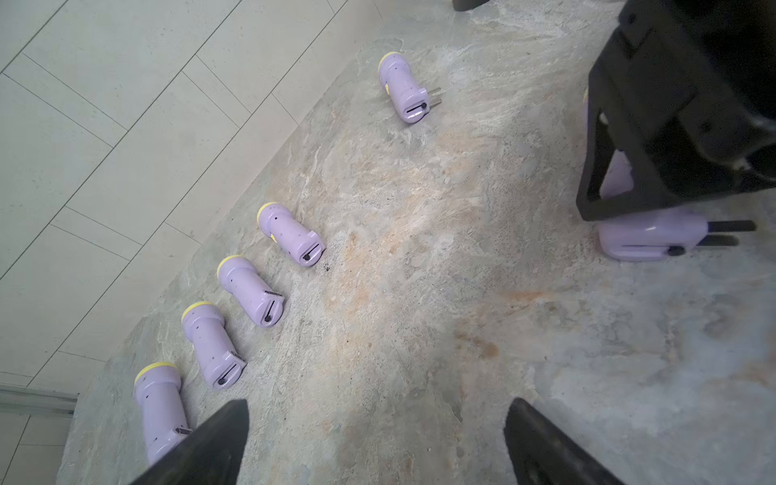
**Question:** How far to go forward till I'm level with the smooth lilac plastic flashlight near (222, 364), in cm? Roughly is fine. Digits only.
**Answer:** 14

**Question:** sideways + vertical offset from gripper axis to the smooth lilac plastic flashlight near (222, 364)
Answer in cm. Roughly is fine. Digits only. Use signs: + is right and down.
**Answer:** [-16, 13]

